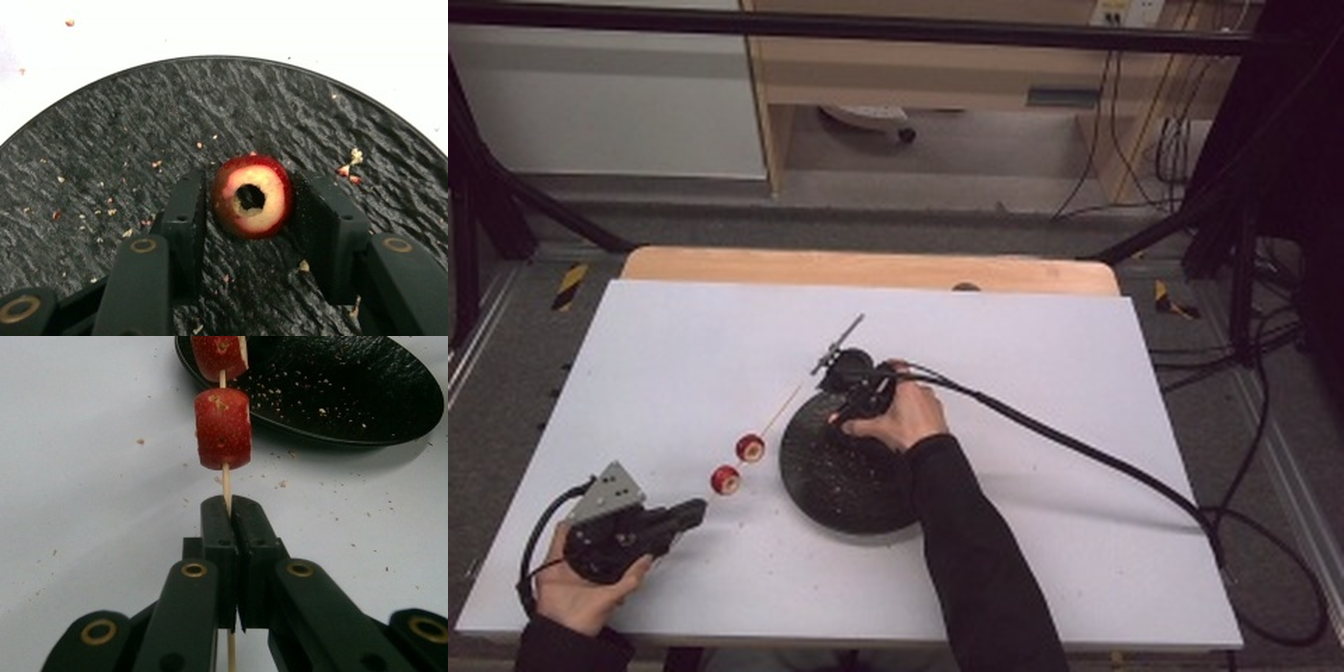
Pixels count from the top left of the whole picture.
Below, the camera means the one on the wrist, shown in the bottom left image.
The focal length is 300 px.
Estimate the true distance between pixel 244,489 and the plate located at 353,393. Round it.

About 0.14 metres.

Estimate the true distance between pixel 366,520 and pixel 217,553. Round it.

About 0.13 metres.

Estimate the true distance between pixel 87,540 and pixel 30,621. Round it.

About 0.04 metres.

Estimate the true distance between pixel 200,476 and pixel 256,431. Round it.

About 0.06 metres.

